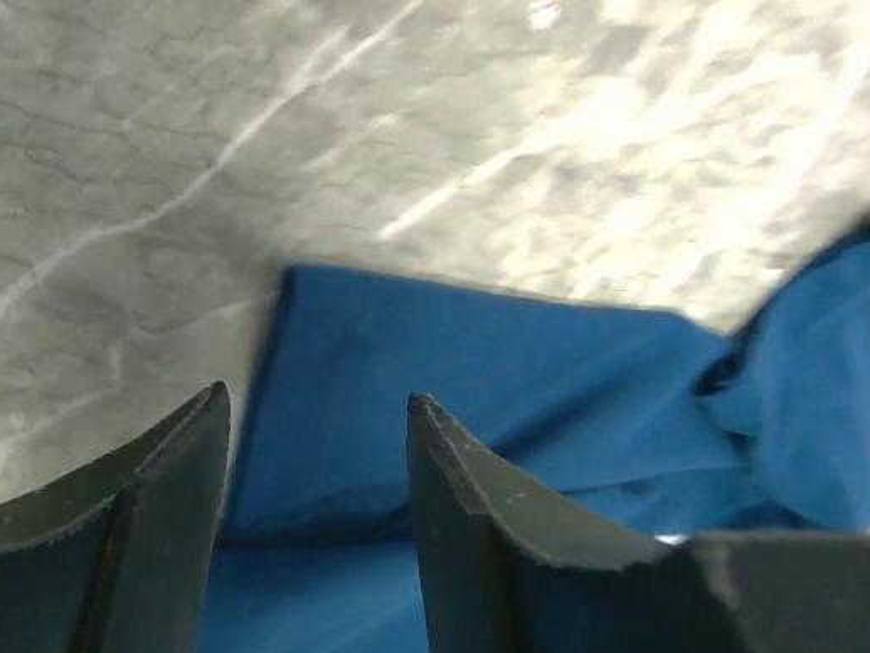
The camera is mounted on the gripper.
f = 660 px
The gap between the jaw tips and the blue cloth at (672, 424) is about 18.3 cm.
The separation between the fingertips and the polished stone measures 7.4 cm.
